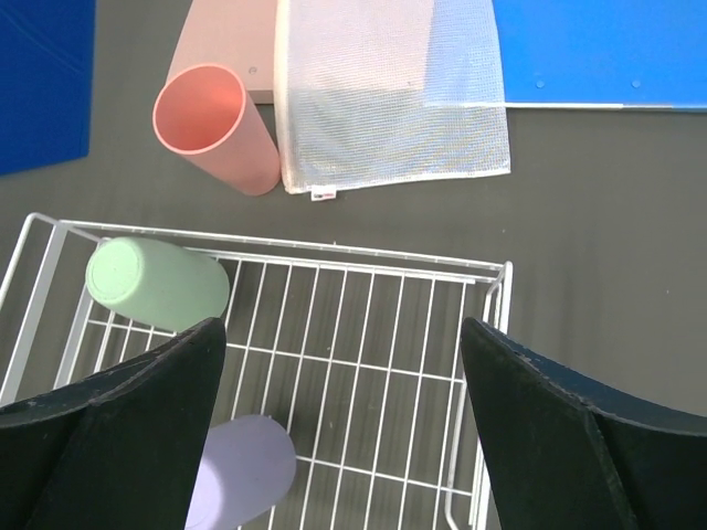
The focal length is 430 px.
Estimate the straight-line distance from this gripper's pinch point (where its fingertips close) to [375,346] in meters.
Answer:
0.275

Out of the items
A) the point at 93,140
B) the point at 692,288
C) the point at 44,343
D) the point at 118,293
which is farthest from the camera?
the point at 93,140

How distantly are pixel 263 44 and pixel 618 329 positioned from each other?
1.567 feet

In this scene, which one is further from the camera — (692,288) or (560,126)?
(560,126)

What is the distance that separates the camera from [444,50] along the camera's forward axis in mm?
453

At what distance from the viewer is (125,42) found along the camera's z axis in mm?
576

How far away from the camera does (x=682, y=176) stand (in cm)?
39.5

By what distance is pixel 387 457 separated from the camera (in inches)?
15.41

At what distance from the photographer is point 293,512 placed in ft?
1.307

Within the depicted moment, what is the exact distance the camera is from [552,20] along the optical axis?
17.42 inches

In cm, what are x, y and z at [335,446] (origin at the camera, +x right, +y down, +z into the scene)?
(-1.7, 16.7, 40.4)

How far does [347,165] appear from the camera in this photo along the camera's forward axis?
0.456 meters

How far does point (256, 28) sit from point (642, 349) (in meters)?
0.529

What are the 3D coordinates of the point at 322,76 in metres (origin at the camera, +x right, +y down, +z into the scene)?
(-0.034, -0.209, 0.470)

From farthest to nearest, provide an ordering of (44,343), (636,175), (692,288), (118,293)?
(44,343), (636,175), (692,288), (118,293)

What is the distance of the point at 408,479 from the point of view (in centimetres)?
38.0

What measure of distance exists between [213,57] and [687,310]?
0.556 metres

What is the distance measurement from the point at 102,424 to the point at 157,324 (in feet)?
1.033

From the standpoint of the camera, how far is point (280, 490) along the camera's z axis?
0.347 metres

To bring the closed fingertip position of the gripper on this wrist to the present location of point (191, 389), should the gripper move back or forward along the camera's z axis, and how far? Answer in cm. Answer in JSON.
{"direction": "back", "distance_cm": 3.3}

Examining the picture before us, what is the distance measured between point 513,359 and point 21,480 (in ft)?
0.312

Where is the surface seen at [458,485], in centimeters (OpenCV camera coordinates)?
(9.0, 18.5, 36.7)

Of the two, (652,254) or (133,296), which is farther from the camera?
(652,254)

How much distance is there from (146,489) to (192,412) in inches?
1.06

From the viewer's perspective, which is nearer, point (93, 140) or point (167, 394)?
point (167, 394)

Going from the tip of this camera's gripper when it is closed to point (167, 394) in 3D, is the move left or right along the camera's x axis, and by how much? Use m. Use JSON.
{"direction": "left", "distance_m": 0.040}

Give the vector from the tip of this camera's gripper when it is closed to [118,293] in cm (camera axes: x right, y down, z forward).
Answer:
(-16.8, -0.2, 16.5)
